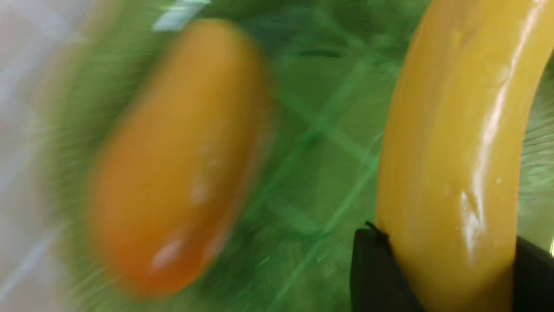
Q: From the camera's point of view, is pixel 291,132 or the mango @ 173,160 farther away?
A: pixel 291,132
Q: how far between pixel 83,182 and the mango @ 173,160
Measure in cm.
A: 8.7
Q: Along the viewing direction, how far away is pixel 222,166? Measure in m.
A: 0.167
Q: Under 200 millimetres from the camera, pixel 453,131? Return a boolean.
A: True
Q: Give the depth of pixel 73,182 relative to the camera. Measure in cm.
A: 22.1
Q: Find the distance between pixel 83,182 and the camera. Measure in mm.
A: 220
